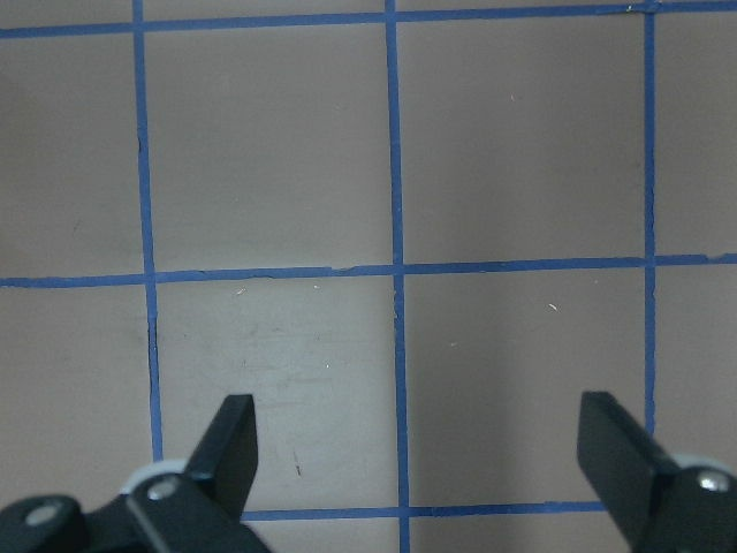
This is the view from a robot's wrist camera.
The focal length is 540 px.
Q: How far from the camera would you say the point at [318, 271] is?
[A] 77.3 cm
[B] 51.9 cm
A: B
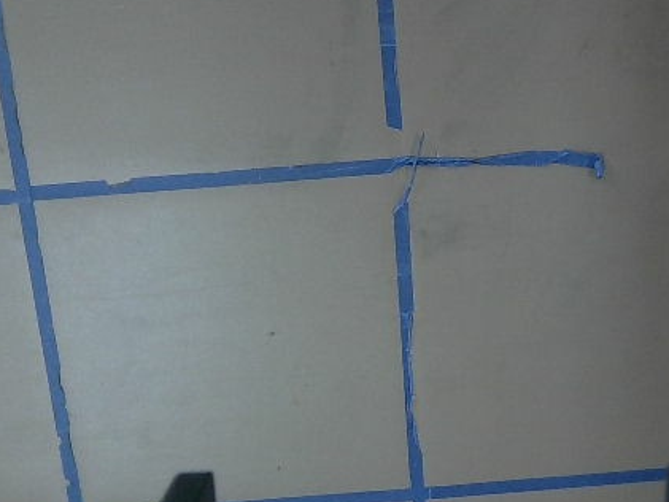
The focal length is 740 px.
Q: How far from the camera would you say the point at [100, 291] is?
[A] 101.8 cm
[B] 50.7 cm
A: B
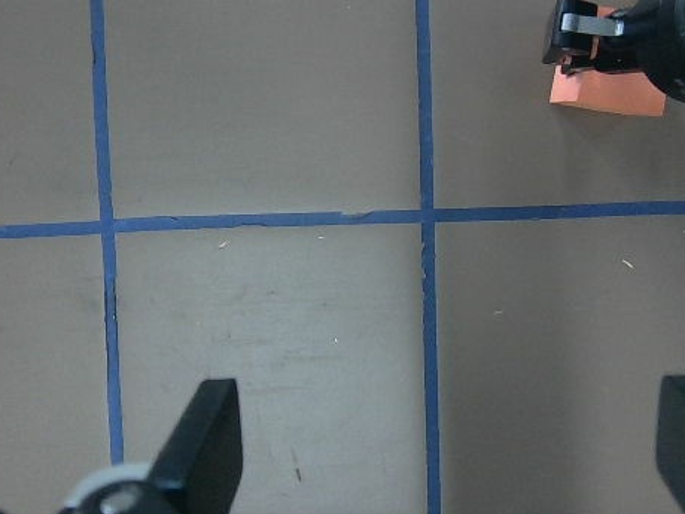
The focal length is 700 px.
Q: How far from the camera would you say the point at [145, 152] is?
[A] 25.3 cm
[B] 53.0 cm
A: B
